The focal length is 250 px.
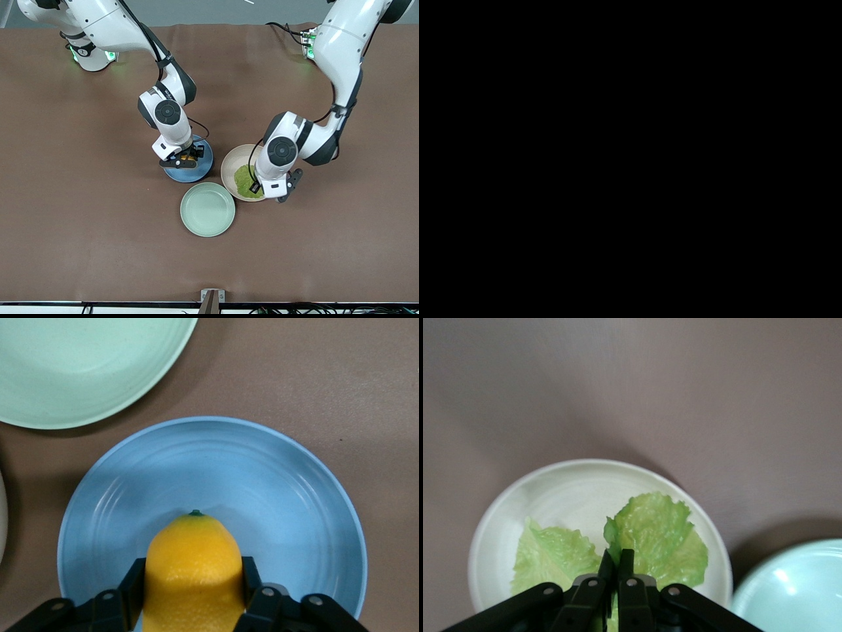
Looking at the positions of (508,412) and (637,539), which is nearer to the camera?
(637,539)

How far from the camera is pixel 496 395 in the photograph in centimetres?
21.4

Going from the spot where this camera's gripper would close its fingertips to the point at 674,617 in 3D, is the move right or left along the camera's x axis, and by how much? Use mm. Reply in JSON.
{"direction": "right", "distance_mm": 27}

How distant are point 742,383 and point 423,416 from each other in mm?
273

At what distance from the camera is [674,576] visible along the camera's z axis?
0.510 ft

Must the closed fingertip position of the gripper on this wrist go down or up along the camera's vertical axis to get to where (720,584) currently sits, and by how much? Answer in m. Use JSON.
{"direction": "down", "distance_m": 0.027}

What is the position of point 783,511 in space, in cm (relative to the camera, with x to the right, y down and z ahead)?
(12.8, 2.9, 21.7)

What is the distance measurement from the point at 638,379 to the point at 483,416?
13.7 cm

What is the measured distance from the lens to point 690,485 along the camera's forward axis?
21.8 cm

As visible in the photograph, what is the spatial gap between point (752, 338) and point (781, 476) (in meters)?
0.113

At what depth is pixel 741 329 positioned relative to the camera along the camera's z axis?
19.4 cm

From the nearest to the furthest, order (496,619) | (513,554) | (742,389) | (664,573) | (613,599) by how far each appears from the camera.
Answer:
(496,619) → (613,599) → (664,573) → (742,389) → (513,554)

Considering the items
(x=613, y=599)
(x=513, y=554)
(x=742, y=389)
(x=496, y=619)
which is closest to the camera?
(x=496, y=619)

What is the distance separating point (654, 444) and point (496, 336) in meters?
0.156

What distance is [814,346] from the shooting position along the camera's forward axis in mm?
193

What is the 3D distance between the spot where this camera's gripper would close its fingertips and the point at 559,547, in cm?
6.4

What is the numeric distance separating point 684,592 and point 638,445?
0.131 m

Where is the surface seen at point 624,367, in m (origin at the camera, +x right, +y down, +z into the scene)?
(-0.008, -0.089, 0.204)

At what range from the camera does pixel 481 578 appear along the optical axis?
215 mm

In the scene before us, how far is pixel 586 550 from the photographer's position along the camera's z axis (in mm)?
197

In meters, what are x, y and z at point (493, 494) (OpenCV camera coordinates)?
(-0.129, 0.015, 0.230)

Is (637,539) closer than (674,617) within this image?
No

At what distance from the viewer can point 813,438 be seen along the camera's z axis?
0.673 ft

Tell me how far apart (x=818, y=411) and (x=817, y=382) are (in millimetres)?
22

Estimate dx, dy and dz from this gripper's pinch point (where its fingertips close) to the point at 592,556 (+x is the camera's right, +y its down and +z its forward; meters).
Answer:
(-0.022, -0.002, 0.028)

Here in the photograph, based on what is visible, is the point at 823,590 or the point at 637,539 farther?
the point at 823,590

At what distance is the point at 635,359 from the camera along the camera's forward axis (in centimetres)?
20.2
